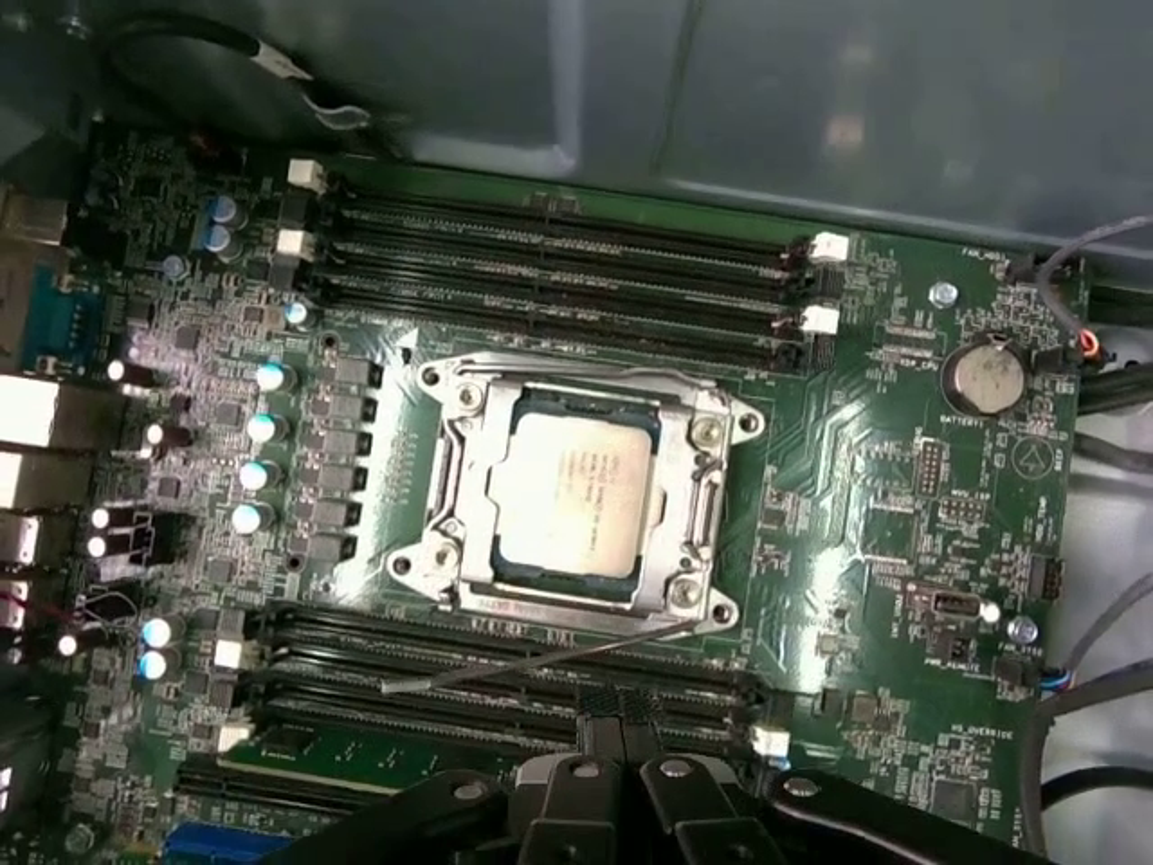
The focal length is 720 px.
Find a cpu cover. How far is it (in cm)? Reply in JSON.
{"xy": [694, 496], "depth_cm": 20.2}
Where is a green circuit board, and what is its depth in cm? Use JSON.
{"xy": [865, 541], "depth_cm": 20.8}
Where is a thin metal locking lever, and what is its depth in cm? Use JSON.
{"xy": [543, 664], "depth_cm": 20.5}
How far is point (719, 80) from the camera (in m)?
0.15
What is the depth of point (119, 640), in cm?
20.9
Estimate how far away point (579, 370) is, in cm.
20.7
